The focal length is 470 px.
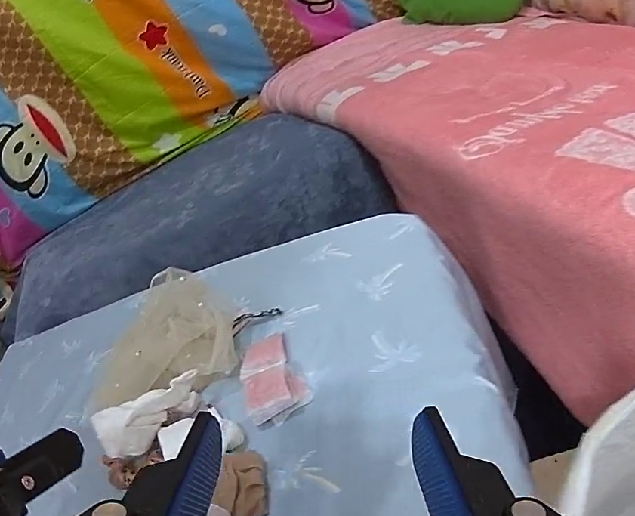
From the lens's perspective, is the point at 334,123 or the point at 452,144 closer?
the point at 452,144

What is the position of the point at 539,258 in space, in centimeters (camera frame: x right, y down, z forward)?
(22.0, -0.4, 43.0)

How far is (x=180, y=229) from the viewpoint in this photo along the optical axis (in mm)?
743

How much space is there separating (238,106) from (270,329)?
31.01 inches

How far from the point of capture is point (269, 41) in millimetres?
1015

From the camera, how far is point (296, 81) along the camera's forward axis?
3.227 ft

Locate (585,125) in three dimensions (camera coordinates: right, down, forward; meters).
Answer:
(0.310, -0.163, 0.469)

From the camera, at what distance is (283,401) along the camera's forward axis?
13.46 inches

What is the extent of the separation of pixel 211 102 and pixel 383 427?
906mm

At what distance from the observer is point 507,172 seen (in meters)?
0.451

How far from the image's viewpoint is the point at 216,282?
21.31 inches

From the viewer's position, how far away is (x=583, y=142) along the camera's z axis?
0.442 meters

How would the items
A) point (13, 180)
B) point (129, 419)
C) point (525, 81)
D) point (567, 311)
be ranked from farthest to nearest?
point (13, 180) > point (525, 81) > point (567, 311) > point (129, 419)

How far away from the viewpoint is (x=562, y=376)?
448 mm

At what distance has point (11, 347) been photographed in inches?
25.22

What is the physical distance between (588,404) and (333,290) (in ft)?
0.964

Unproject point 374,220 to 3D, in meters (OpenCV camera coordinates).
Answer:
(0.065, -0.043, 0.534)

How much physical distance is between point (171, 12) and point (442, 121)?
2.148 ft

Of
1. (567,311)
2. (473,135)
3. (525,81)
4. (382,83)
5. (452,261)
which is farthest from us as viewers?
(382,83)

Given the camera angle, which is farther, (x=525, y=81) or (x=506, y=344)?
(x=525, y=81)

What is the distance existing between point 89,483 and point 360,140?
0.618 m

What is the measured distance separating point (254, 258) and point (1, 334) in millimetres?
795

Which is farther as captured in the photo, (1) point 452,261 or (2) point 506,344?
(2) point 506,344
